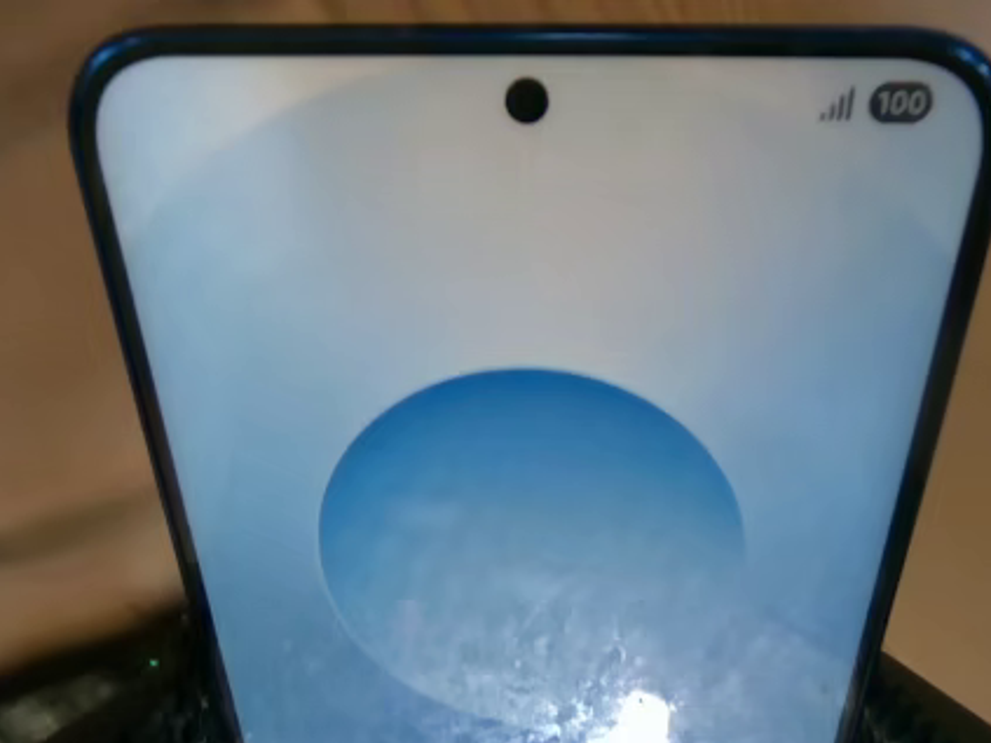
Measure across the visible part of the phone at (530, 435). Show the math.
True span ≈ 7.6 cm
Edge pixels: (148, 435), (933, 435)
Span in pixels = 933 − 148 = 785 px
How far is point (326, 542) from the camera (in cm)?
7.9
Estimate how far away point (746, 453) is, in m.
0.073
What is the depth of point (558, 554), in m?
0.078
